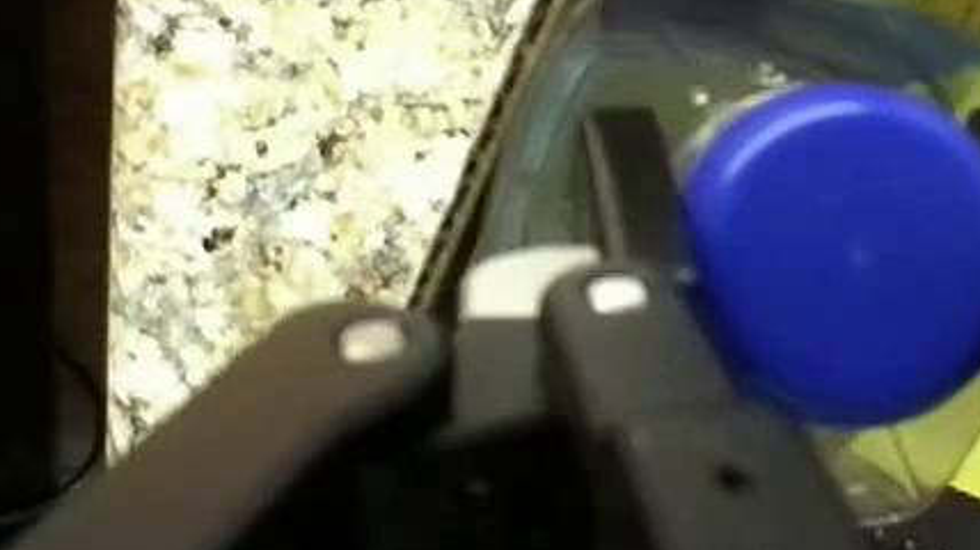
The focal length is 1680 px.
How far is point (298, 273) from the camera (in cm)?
43.7
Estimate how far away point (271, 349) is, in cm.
11.9
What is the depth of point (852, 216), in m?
0.15
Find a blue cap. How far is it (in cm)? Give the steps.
Pixel: (852, 223)
Edges: (825, 85), (891, 422)
Size in the image = √((891 - 825)² + (422 - 85)²) = 343 px
Actual size ≈ 3.1 cm
Distance = focal length × actual size / size in the image = 1680 × 3.1 / 343 = 15.2 cm
